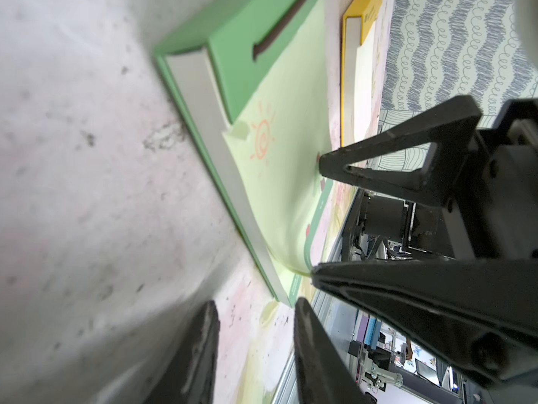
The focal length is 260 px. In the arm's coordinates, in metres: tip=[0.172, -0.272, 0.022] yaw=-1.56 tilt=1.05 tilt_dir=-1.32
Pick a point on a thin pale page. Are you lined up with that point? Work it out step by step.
Thin pale page: at (277, 139)
Where the gripper would land if lowered straight down: (222, 298)
Error right in the image ≈ 0.018 m
Error up in the image ≈ 0.059 m
Image right, in the arm's axes = (cos(yaw), sin(yaw)) = (cos(-1.56), sin(-1.56)) = (0.011, -1.000)
Image up, in the arm's axes = (-sin(yaw), cos(yaw)) = (1.000, 0.011)
Move = error right × image right + error up × image up = 0.018 × (0.011, -1.000) + 0.059 × (1.000, 0.011) = (0.059, -0.017) m
New position = tip + move = (0.172, -0.272) + (0.059, -0.017) = (0.231, -0.289) m
Distance to move = √(0.059² + (-0.017)²) = 0.061 m
Lined up (within 0.02 m)? 0.061 ≥ 0.02, so no
